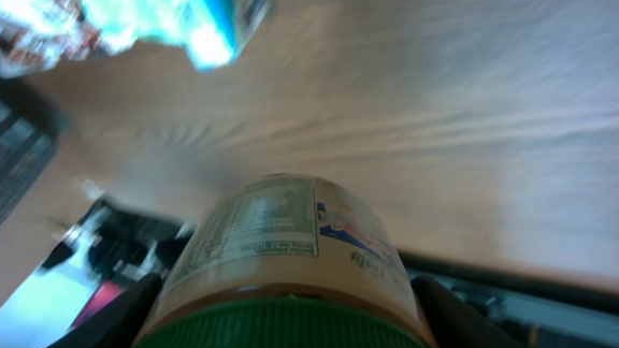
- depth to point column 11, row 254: 26 in
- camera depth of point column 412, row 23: 6 in
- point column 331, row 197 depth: 4 in
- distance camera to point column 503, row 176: 9 in
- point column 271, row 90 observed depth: 10 in
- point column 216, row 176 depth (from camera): 16 in
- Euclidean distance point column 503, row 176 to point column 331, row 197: 7 in
